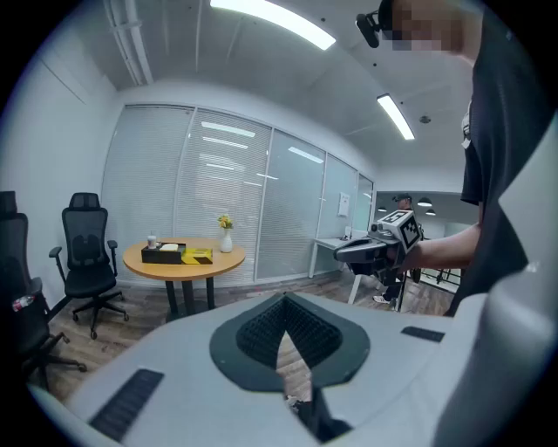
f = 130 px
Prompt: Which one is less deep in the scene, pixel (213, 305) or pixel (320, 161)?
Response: pixel (213, 305)

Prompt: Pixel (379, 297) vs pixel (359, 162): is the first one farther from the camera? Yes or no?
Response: No

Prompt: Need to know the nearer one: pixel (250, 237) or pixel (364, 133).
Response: pixel (250, 237)

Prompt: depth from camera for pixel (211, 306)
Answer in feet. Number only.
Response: 4.0

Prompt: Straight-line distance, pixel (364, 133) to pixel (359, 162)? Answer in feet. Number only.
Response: 2.7

